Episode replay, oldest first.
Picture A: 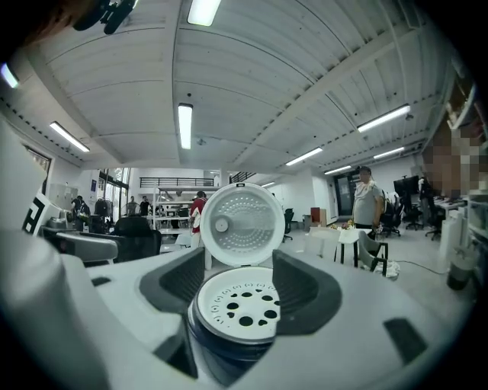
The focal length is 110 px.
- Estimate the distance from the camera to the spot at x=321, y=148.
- It's 2.39 meters away.
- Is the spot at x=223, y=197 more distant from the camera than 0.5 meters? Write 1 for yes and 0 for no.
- 0
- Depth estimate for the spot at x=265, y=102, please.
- Looks like 1.60 meters.
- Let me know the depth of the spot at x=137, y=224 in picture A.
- 0.84 meters.
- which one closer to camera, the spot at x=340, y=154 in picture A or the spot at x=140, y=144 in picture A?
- It looks like the spot at x=140, y=144 in picture A is nearer.
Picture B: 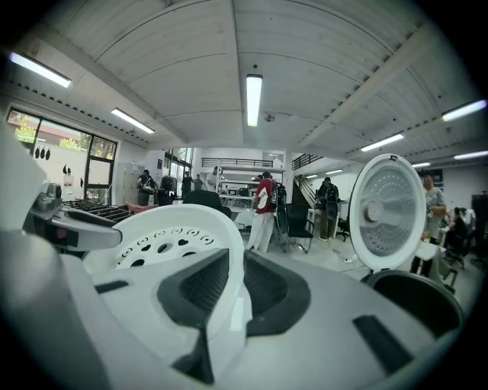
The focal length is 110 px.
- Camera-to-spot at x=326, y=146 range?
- I'd estimate 2.99 meters.
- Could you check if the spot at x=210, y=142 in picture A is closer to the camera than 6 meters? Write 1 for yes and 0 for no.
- 1
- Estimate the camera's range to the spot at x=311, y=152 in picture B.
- The camera is 3.30 meters from the spot at x=311, y=152 in picture B.
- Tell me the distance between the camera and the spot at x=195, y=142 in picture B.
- 3.46 meters from the camera.
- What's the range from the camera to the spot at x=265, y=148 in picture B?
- It's 3.41 meters away.
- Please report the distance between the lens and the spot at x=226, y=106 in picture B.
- The camera is 1.96 meters from the spot at x=226, y=106 in picture B.
